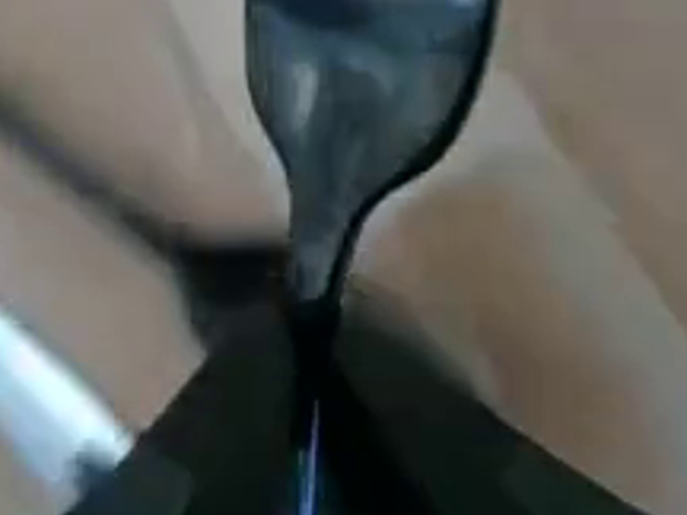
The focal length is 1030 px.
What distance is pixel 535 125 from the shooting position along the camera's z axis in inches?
6.11

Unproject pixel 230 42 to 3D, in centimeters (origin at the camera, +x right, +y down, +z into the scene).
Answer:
(-1.8, -3.4, 16.3)

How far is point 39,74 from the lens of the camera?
16.9 centimetres

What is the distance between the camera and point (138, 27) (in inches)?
6.50

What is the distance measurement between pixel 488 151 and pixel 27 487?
94 mm

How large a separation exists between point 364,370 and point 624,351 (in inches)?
2.94

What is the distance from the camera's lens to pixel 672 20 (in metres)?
0.151

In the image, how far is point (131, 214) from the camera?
16.7cm

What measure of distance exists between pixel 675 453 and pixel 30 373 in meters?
0.101

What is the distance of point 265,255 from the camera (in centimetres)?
16.2

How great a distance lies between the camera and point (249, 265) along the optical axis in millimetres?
164

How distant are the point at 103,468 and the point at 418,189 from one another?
6.8 cm

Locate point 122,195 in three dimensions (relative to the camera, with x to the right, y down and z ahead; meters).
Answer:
(-0.037, -0.010, 0.167)

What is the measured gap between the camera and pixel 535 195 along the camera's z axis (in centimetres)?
15.6

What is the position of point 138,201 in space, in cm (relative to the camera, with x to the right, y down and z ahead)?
(-3.4, -0.9, 16.6)

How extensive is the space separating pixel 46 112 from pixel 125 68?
0.016 metres

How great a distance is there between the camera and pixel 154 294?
16.7 centimetres

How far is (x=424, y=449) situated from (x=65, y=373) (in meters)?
0.108
